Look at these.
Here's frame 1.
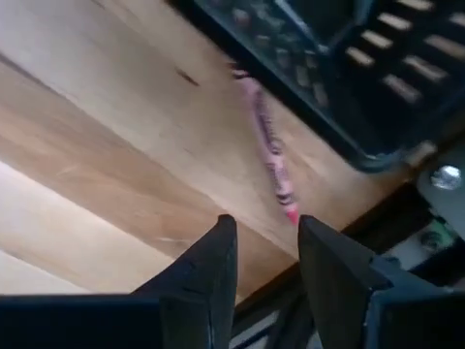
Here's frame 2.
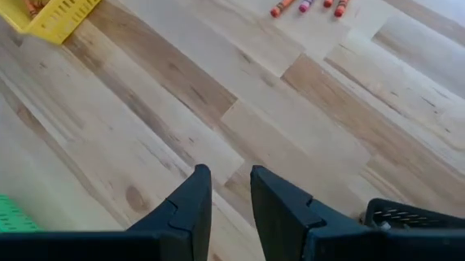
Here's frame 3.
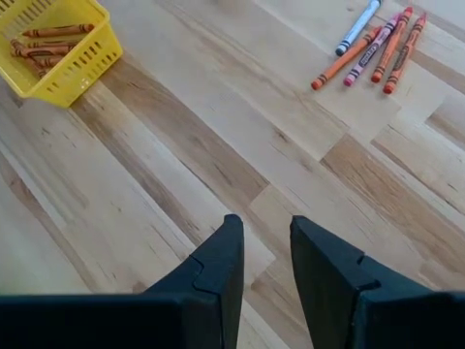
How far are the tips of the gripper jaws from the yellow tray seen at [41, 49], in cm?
38.1 cm
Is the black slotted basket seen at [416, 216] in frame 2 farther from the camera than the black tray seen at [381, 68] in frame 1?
Yes
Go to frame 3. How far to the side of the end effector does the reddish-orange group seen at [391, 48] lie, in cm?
Right: 13.2 cm
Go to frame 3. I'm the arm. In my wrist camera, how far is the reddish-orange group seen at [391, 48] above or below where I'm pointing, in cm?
Up: 6.4 cm
